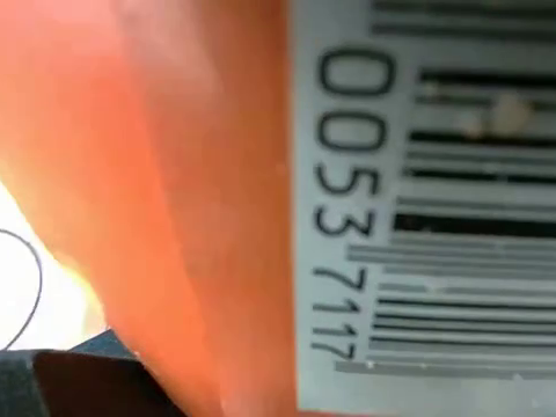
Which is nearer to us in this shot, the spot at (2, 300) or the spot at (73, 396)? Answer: In this photo, of the spot at (2, 300) and the spot at (73, 396), the one closer to the camera is the spot at (73, 396).
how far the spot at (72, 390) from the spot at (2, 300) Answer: A straight line from the spot at (72, 390) to the spot at (2, 300) would be 0.415 m long.
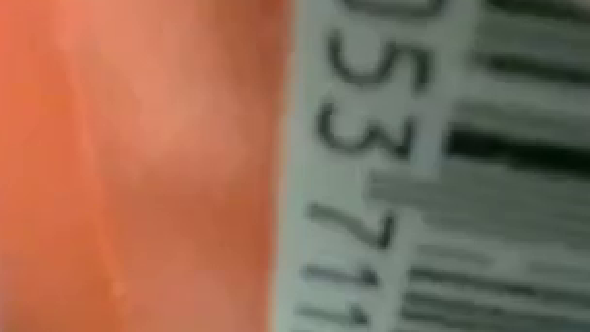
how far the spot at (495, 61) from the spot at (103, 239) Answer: A straight line from the spot at (495, 61) to the spot at (103, 239) would be 0.036 m long.
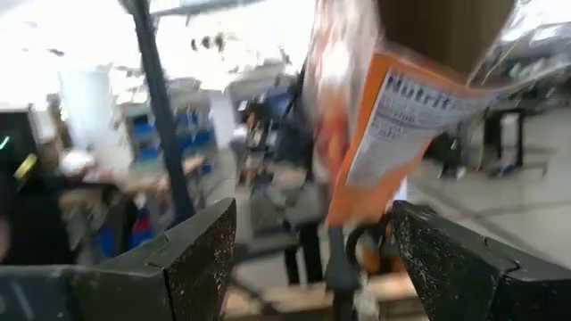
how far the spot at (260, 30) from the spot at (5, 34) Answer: A straight line from the spot at (260, 30) to the spot at (5, 34) would be 3.118 m long.
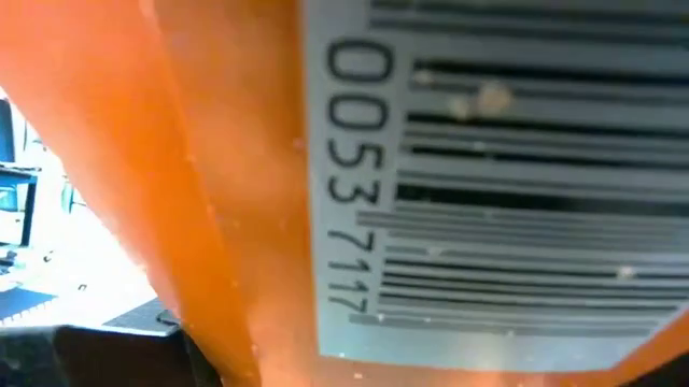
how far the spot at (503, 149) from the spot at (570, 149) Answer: A straight line from the spot at (503, 149) to the spot at (570, 149) would be 0.007 m long.
